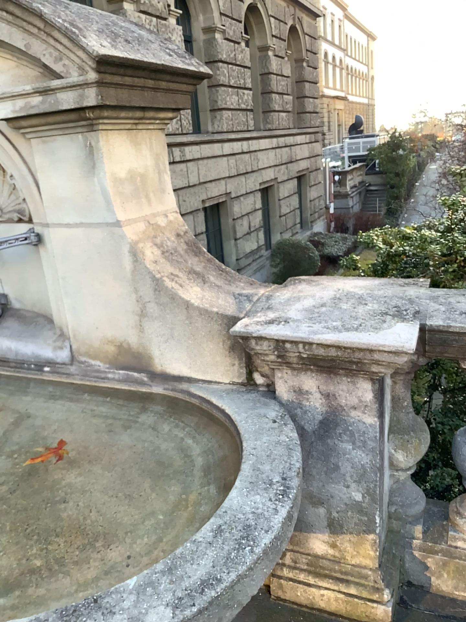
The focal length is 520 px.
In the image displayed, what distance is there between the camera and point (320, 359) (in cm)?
152

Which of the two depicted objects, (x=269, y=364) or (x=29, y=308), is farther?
(x=29, y=308)

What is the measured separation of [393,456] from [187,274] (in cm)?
96

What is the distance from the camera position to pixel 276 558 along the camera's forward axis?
4.13ft

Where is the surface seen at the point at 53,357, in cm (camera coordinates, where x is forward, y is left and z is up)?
(208, 72, -21)

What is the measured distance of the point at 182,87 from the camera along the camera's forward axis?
1.87m

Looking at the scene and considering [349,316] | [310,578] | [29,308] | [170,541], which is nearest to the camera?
[170,541]

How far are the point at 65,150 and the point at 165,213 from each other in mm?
430

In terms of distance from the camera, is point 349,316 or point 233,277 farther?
point 233,277

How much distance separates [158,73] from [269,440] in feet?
3.98

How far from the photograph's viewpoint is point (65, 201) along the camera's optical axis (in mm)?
1818

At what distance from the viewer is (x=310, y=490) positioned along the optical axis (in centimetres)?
175

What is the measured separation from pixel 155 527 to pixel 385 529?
1.04 metres

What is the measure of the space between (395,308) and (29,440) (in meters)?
1.68

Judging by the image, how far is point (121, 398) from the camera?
2.06 m

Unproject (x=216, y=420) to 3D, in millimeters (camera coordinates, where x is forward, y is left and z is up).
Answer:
(1787, 55, -399)

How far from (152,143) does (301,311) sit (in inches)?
33.7

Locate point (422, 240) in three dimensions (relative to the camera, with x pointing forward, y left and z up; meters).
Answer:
(2.53, -0.93, 0.31)

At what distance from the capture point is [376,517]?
68.4 inches

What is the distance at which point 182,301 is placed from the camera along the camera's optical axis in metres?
1.75

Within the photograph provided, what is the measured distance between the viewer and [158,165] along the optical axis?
1973 mm

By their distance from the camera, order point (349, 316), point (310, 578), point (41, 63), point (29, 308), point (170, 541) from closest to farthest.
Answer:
point (170, 541), point (349, 316), point (41, 63), point (310, 578), point (29, 308)

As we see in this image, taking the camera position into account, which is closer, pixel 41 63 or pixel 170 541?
pixel 170 541
